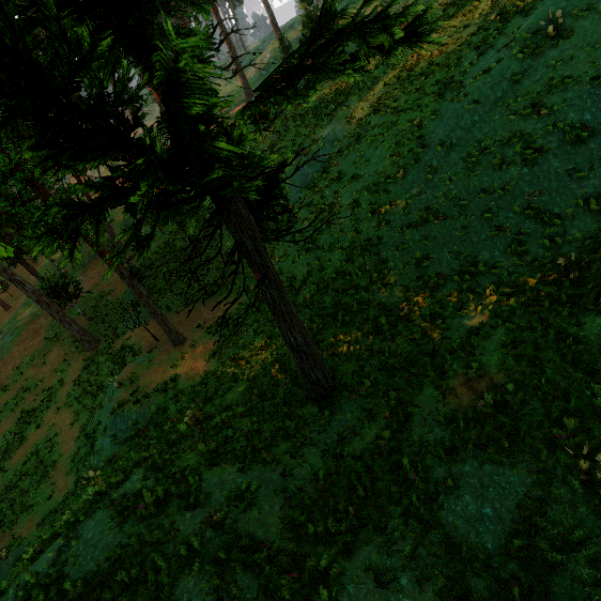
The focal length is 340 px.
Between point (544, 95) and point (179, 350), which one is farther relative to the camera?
point (179, 350)

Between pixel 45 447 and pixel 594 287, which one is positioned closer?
pixel 594 287

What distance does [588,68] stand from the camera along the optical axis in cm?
1116

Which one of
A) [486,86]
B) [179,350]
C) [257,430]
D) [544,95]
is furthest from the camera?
[179,350]

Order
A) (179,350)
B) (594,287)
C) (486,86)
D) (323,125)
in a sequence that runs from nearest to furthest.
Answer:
1. (594,287)
2. (486,86)
3. (179,350)
4. (323,125)

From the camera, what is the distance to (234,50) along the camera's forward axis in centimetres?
4955

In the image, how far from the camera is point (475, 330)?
10.2 m

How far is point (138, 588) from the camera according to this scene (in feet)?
21.2

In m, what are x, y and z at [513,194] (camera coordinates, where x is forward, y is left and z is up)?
(11.79, -7.35, 3.64)

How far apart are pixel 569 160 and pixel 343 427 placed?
11016mm

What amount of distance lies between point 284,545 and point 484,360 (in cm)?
668

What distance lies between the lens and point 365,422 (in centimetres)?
1006

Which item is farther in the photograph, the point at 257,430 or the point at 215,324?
the point at 215,324

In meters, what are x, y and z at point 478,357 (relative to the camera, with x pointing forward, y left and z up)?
(9.30, -4.90, -1.59)

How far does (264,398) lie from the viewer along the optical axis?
13532 mm

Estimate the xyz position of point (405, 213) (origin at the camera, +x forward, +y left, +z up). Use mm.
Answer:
(15360, -4718, 3863)

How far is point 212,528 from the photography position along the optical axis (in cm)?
727

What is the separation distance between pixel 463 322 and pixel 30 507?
23.9 metres

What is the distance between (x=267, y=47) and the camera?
64.6 m

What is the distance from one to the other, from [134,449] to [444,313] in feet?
46.3

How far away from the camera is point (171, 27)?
282cm

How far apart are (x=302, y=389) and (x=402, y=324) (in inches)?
178

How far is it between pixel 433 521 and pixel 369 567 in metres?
1.58
